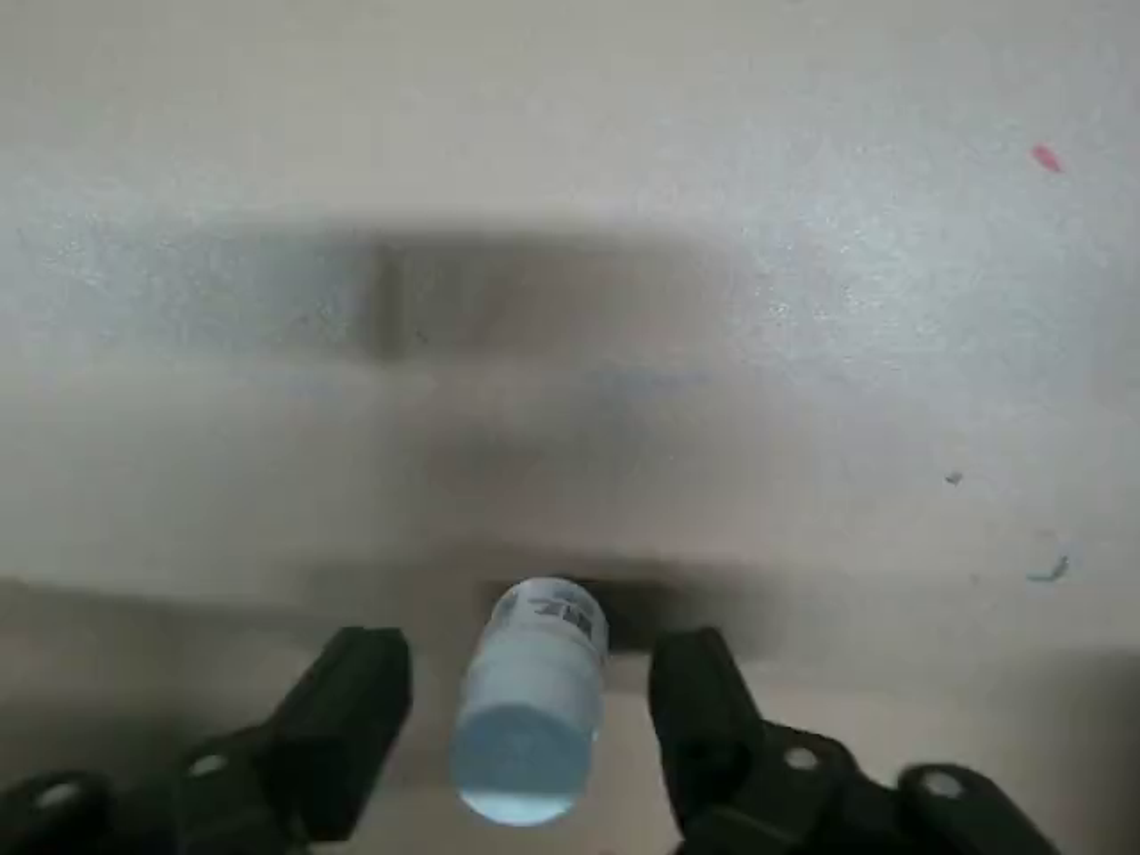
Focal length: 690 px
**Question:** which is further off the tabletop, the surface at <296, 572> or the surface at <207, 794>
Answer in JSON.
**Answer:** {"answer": "surface at <207, 794>"}

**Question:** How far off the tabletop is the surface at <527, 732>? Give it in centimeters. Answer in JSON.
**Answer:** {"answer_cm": 5.7}

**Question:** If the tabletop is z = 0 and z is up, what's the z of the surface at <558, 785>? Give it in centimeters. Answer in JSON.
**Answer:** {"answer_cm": 5.7}

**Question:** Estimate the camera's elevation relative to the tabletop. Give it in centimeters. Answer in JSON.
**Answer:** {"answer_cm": 17.6}

